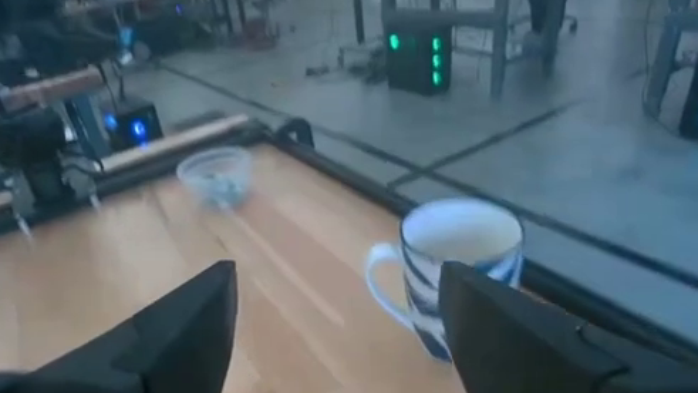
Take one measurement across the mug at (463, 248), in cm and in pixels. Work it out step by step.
Real span ≈ 12.2 cm
Edges: (395, 320), (503, 208)
Apparent span = √((503 - 395)² + (320 - 208)²) = 156 px
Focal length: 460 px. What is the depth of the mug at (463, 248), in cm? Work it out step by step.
Depth = focal length · real span / apparent span = 460 · 12.2 / 156 = 36.0 cm
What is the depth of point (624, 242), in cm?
191.4
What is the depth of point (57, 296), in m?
0.529
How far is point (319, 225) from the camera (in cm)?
58.1
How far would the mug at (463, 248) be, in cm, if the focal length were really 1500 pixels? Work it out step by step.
Depth = focal length · real span / apparent span = 1500 · 12.2 / 156 = 117.3 cm
